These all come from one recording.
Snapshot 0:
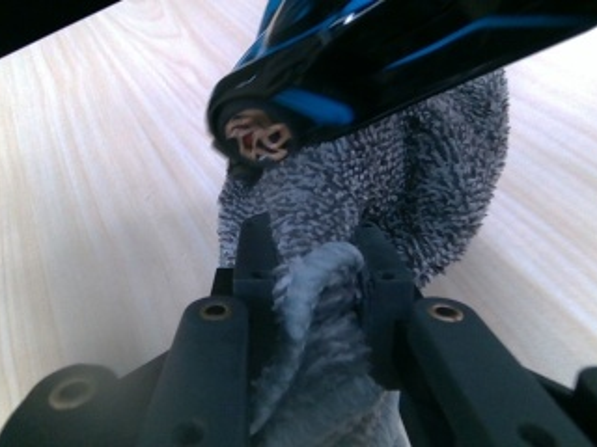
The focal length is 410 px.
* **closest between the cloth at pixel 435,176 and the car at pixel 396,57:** the car
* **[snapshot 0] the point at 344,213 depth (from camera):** 0.091 m
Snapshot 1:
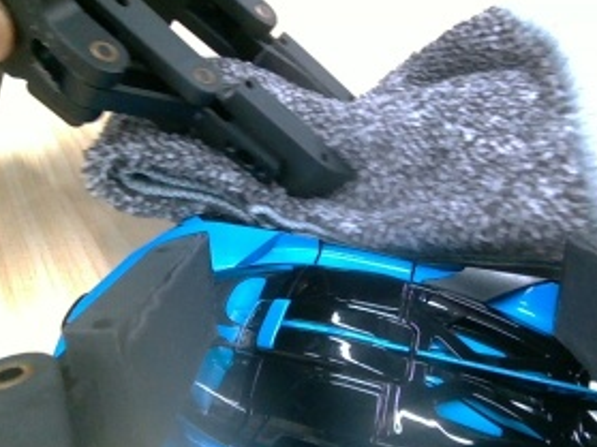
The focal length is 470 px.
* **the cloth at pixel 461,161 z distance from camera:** 0.111 m
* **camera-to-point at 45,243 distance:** 0.171 m
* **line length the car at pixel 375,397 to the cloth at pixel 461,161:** 0.060 m
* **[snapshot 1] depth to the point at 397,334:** 0.092 m
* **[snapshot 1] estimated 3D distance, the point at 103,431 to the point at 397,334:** 0.054 m
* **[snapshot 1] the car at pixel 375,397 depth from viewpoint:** 0.086 m
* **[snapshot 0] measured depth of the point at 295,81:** 0.086 m
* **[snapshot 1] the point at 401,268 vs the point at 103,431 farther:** the point at 401,268
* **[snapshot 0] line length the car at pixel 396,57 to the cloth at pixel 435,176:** 0.038 m
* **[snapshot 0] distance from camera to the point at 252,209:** 0.100 m
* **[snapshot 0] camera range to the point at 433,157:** 0.103 m
